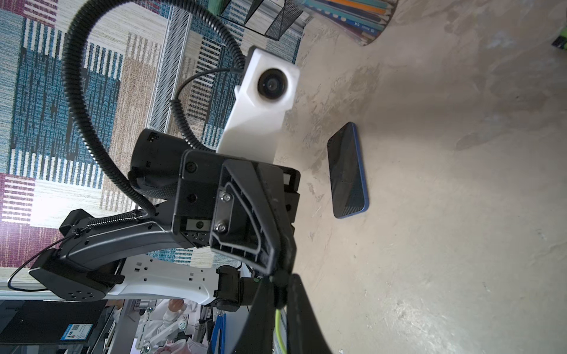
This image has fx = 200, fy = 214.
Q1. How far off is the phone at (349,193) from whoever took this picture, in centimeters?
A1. 32.2 cm, roughly.

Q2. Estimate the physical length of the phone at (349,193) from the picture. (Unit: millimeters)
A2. Around 150 mm, longest side.

